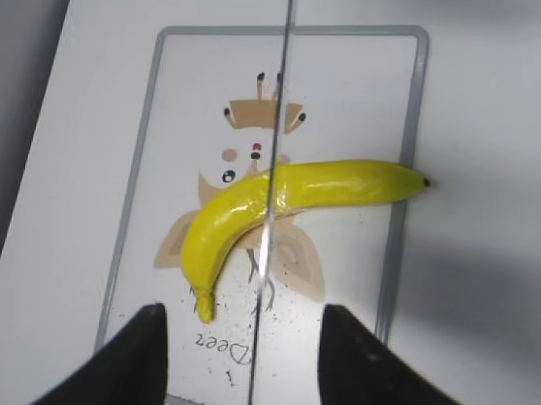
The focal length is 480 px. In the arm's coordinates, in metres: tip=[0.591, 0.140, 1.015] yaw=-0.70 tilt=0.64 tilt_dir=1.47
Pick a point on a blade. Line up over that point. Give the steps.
Blade: pixel (281, 111)
Going straight down, the gripper lands at: (365, 309)
Offset right in the image ≈ -0.059 m
Offset up in the image ≈ 0.152 m
Image right, in the arm's axes = (cos(yaw), sin(yaw)) = (cos(-0.70), sin(-0.70)) = (0.765, -0.644)
Image up, in the arm's axes = (-sin(yaw), cos(yaw)) = (0.644, 0.765)
Move = offset right * image right + offset up * image up = -0.059 * (0.765, -0.644) + 0.152 * (0.644, 0.765) = (0.053, 0.154) m
New position = tip + move = (0.591, 0.140) + (0.053, 0.154) = (0.644, 0.294) m
Length of the move = sqrt(0.053^2 + 0.154^2) = 0.163 m
Lined up to begin with (within 0.02 m)? 0.163 >= 0.02, so no
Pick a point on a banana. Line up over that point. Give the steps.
Banana: pixel (337, 182)
Going straight down, the gripper lands at: (365, 309)
Offset right in the image ≈ -0.010 m
Offset up in the image ≈ 0.085 m
Image right, in the arm's axes = (cos(yaw), sin(yaw)) = (cos(-0.70), sin(-0.70)) = (0.765, -0.644)
Image up, in the arm's axes = (-sin(yaw), cos(yaw)) = (0.644, 0.765)
Move = offset right * image right + offset up * image up = -0.010 * (0.765, -0.644) + 0.085 * (0.644, 0.765) = (0.047, 0.071) m
New position = tip + move = (0.591, 0.140) + (0.047, 0.071) = (0.638, 0.211) m
Length of the move = sqrt(0.047^2 + 0.071^2) = 0.085 m
Lined up to begin with (within 0.02 m)? 0.085 >= 0.02, so no
